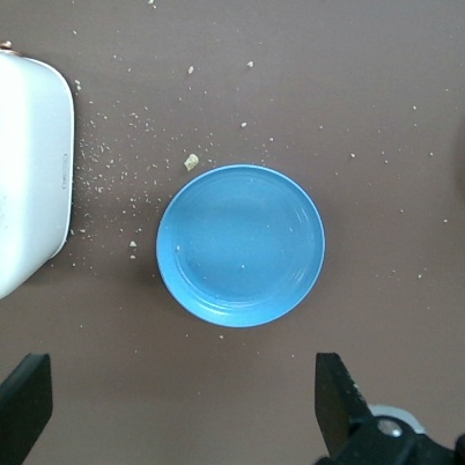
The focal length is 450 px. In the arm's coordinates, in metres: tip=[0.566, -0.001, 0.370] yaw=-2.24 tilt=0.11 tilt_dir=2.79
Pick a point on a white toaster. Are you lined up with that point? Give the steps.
White toaster: at (24, 153)
Where the gripper would land: (193, 187)
Offset right in the image ~ -0.137 m
Offset up in the image ~ 0.056 m
Image right, in the arm's axes = (cos(yaw), sin(yaw)) = (cos(-2.24), sin(-2.24)) = (-0.620, -0.784)
Image up, in the arm's axes = (-sin(yaw), cos(yaw)) = (0.784, -0.620)
Move = offset right * image right + offset up * image up = -0.137 * (-0.620, -0.784) + 0.056 * (0.784, -0.620) = (0.129, 0.073) m
New position = tip + move = (0.566, -0.001) + (0.129, 0.073) = (0.695, 0.072) m
Length of the move = sqrt(0.129**2 + 0.073**2) = 0.148 m
Lined up (within 0.02 m)? 0.148 >= 0.02, so no
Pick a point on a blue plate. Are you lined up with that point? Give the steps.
Blue plate: at (240, 244)
Where the gripper would land: (193, 187)
Offset right in the image ~ 0.055 m
Offset up in the image ~ -0.074 m
Image right, in the arm's axes = (cos(yaw), sin(yaw)) = (cos(-2.24), sin(-2.24)) = (-0.620, -0.784)
Image up, in the arm's axes = (-sin(yaw), cos(yaw)) = (0.784, -0.620)
Move = offset right * image right + offset up * image up = 0.055 * (-0.620, -0.784) + (-0.074) * (0.784, -0.620) = (-0.092, 0.003) m
New position = tip + move = (0.566, -0.001) + (-0.092, 0.003) = (0.474, 0.002) m
Length of the move = sqrt((-0.092)**2 + 0.003**2) = 0.092 m
Lined up (within 0.02 m)? 0.092 >= 0.02, so no
